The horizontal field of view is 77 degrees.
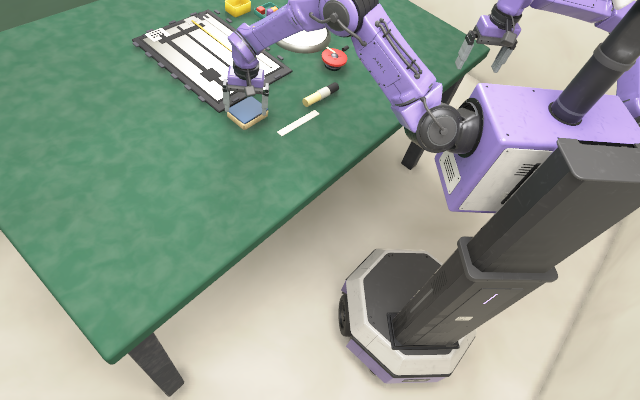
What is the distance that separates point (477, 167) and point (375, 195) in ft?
4.165

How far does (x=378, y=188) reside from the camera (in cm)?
210.9

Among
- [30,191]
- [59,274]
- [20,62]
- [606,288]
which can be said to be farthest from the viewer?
[606,288]

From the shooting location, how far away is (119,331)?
2.702 feet

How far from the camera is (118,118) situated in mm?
1142

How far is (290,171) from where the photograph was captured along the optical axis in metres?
1.127

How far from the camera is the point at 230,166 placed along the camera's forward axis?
3.626ft

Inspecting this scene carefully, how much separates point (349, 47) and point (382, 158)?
840 millimetres

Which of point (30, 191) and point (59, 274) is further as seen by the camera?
point (30, 191)

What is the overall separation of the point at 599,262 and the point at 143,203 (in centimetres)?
216.0

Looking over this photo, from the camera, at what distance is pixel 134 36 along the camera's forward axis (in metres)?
1.355

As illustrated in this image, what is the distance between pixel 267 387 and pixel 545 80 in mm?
2365

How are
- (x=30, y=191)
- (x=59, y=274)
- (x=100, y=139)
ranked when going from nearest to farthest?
(x=59, y=274) → (x=30, y=191) → (x=100, y=139)

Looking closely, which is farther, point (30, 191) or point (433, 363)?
point (433, 363)

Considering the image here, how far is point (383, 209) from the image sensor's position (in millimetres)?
2036

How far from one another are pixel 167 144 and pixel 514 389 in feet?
5.246

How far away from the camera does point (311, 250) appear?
1842 millimetres

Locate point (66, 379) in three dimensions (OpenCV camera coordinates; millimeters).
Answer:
(-888, 629, 1410)

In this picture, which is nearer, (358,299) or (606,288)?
(358,299)

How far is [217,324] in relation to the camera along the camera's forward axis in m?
1.593

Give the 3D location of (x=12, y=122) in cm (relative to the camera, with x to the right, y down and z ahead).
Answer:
(-82.5, -20.8, 108.0)

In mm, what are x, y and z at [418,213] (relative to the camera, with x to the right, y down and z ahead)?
(503, 69, 2055)

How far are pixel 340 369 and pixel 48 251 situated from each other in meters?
1.102
